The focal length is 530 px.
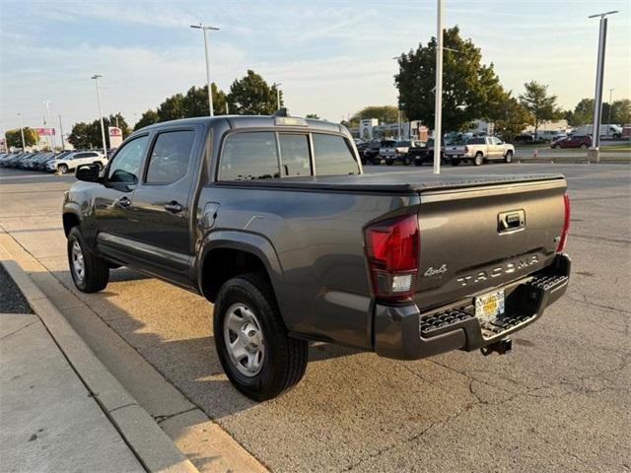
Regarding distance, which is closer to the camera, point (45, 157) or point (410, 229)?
point (410, 229)

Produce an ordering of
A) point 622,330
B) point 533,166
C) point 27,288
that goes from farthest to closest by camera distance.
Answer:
point 533,166
point 27,288
point 622,330

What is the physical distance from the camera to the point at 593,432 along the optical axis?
313 centimetres

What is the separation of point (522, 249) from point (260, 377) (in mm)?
1900

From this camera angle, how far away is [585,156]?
37.8 metres

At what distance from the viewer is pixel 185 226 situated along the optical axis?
413 cm

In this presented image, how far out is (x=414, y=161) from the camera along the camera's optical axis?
34.8m

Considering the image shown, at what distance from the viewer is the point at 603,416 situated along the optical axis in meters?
3.30

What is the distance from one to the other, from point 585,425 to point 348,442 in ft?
4.77

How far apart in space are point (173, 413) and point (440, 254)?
204 centimetres

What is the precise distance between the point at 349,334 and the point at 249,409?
3.52 feet

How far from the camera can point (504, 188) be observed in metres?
3.17

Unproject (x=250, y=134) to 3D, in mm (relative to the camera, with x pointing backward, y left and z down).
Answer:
(-4297, 526, -831)

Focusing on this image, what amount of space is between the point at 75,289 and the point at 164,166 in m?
2.80

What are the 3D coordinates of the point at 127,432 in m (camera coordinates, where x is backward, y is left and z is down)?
(-3.11, 1.11, 1.15)

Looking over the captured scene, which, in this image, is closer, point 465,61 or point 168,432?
point 168,432

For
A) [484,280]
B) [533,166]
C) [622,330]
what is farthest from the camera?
[533,166]

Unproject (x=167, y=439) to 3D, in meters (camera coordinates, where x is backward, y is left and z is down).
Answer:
(-3.02, 0.85, 1.16)

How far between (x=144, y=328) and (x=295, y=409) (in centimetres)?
220

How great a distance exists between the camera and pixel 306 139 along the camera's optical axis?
15.8 ft

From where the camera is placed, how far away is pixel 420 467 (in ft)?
9.29

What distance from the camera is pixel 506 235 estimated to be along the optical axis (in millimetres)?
3230

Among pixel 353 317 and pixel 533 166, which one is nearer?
pixel 353 317
